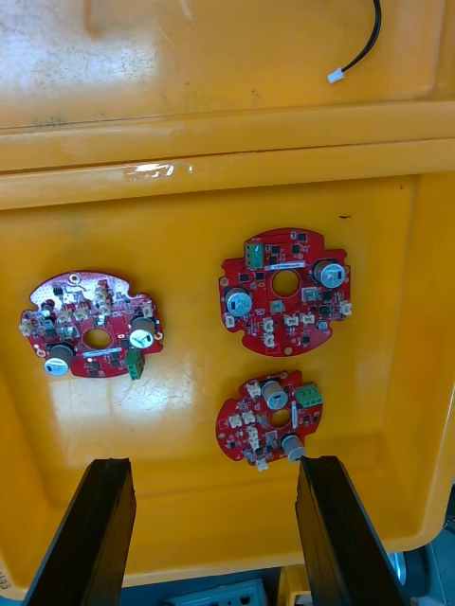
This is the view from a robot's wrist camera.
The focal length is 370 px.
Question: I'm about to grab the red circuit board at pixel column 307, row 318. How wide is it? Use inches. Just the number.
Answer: 3.6

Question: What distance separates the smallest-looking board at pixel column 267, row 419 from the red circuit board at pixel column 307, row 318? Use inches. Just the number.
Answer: 3.7

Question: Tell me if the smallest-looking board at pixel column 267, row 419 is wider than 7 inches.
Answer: No.

